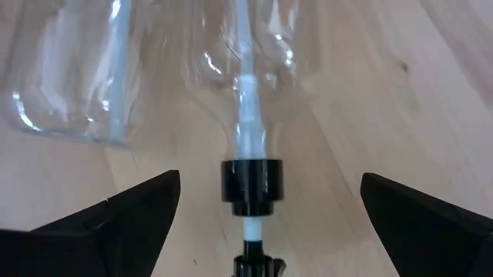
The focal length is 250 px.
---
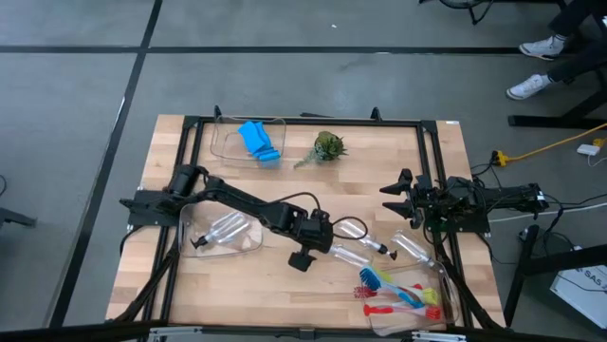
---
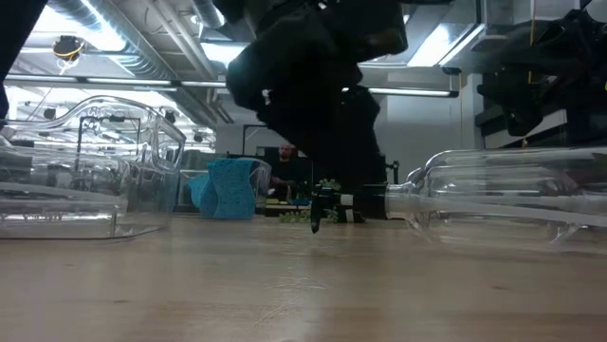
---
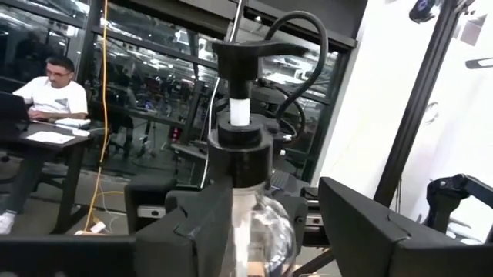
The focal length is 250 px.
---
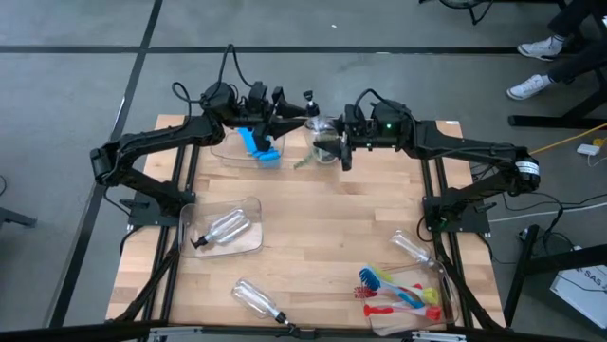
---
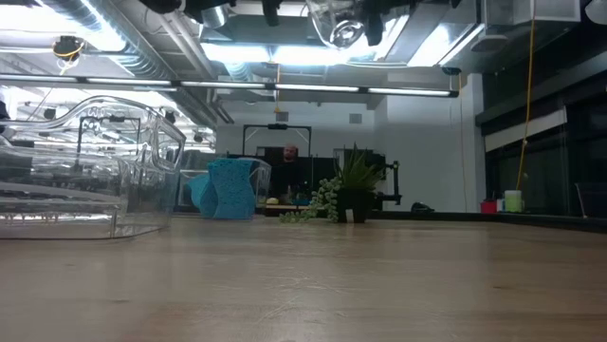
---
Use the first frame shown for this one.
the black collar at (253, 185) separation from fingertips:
0.014 m
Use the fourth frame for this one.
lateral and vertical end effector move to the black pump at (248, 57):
Left 0.010 m and up 0.052 m
